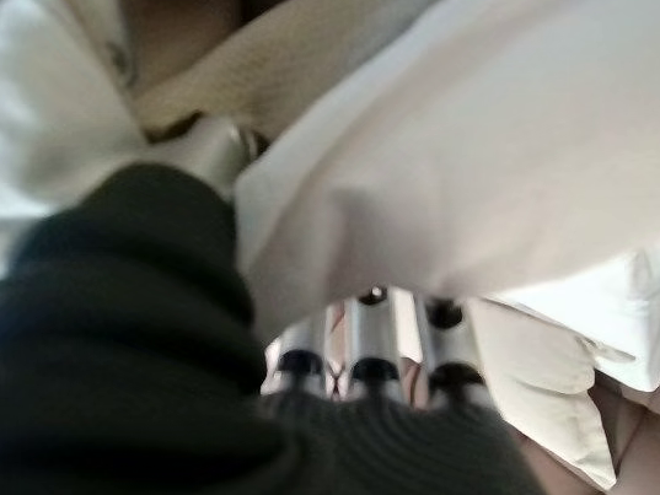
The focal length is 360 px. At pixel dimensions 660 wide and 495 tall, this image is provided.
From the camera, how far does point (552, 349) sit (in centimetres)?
71.6

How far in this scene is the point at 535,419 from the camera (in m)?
0.83

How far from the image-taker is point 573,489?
836 millimetres

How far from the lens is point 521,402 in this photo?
83.8 cm

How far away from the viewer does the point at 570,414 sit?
78.3 centimetres

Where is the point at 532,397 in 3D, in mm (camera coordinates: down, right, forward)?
(329, 440, 812)

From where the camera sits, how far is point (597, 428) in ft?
2.55

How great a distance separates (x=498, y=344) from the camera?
2.628 ft

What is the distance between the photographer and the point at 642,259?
400 millimetres

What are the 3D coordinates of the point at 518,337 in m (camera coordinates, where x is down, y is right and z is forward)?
(0.184, 0.379, 0.758)

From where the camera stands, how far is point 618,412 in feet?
2.59
